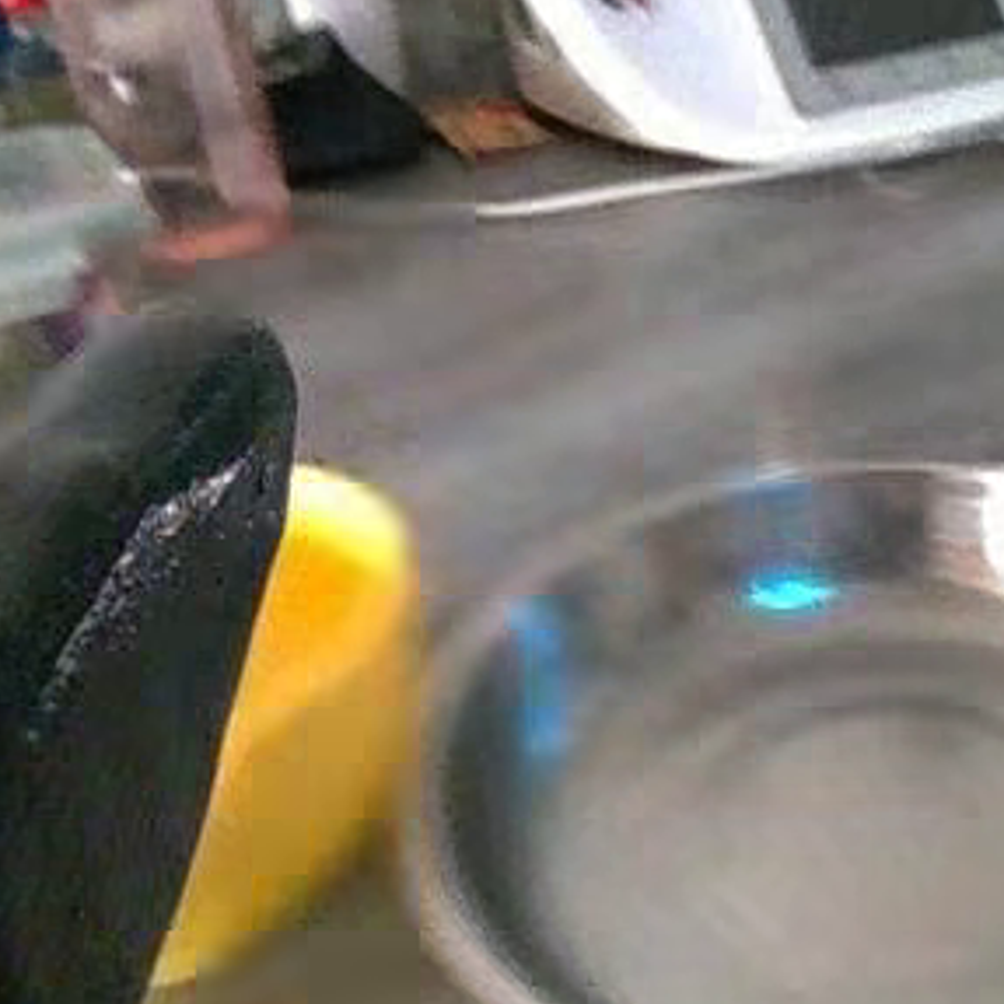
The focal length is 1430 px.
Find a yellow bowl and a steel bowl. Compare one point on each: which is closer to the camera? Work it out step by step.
Yellow bowl: at (320, 725), depth ≈ 22.9 cm
Steel bowl: at (858, 813), depth ≈ 25.6 cm
Compare the depths: 22.9 < 25.6
Closer: yellow bowl
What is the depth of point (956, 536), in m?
0.299
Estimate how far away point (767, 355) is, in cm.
44.3
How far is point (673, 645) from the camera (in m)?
0.291
